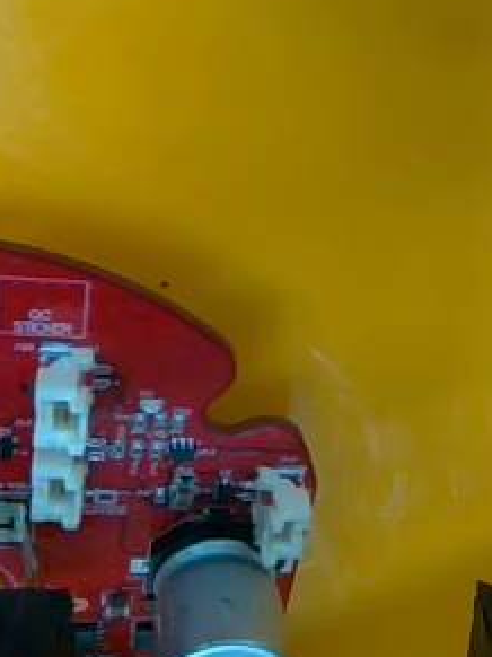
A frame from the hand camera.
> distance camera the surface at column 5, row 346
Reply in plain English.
Its depth is about 10.1 cm.
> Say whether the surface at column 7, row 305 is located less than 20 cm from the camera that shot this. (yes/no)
Yes
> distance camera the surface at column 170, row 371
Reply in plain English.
10.6 cm, roughly.
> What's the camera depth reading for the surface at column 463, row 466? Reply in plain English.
The depth is 13.2 cm.
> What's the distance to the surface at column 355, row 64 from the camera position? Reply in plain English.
About 10.1 cm.
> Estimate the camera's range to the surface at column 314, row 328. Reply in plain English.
About 11.7 cm from the camera.
